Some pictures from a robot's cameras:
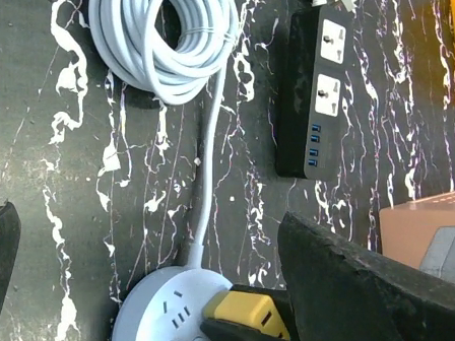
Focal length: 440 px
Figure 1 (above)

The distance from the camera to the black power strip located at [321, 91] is 41.6 cm.
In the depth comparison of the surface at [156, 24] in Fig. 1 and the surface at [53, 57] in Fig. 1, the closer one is the surface at [53, 57] in Fig. 1.
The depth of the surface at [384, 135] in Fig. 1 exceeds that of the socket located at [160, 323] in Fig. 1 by 28.6 cm.
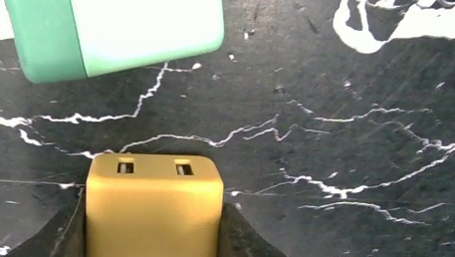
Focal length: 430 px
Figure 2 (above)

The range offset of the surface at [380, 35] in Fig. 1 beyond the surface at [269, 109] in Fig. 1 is 15.7 cm.
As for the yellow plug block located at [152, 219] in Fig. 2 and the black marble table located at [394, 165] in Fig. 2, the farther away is the black marble table.
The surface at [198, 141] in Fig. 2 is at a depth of 14.6 cm.
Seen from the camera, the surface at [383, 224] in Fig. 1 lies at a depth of 55.0 cm.
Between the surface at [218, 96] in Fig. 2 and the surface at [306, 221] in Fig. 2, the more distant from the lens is the surface at [306, 221] in Fig. 2.
